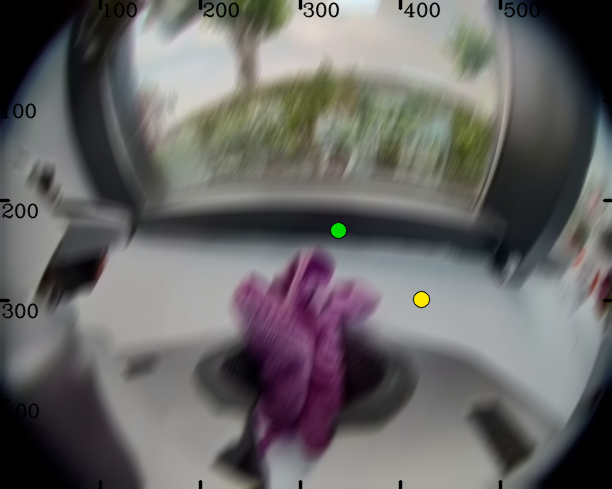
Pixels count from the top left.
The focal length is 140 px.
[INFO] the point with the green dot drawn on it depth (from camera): 16.3 cm
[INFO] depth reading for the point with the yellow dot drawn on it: 11.3 cm
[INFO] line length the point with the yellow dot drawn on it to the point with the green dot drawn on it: 11.3 cm
